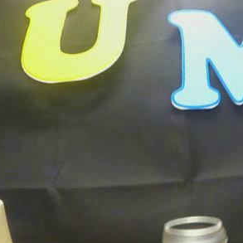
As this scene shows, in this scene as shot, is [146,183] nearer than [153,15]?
Yes

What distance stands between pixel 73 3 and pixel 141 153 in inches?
19.77

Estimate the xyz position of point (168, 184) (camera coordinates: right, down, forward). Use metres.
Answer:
(0.095, 0.149, 0.542)

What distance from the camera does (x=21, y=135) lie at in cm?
61.1

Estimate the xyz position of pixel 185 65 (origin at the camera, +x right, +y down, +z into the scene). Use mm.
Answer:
(137, -149, 594)

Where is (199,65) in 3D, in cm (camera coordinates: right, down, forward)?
(16.9, -15.0, 59.0)

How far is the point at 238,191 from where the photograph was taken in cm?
51.5

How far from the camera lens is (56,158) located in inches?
23.18

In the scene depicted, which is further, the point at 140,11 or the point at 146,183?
the point at 140,11

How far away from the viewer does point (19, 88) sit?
0.636m

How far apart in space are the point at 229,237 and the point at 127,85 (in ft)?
1.450

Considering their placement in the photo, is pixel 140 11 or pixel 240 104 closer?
pixel 240 104

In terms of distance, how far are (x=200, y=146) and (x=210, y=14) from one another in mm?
391

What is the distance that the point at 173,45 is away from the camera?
2.014 ft

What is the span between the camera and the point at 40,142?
601 mm

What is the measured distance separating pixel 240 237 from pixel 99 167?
1.157 ft

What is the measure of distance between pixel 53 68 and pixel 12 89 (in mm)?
119

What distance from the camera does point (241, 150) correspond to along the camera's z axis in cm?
53.6

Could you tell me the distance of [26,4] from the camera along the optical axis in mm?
712

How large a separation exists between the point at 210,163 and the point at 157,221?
181 millimetres

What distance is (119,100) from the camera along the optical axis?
1.957ft
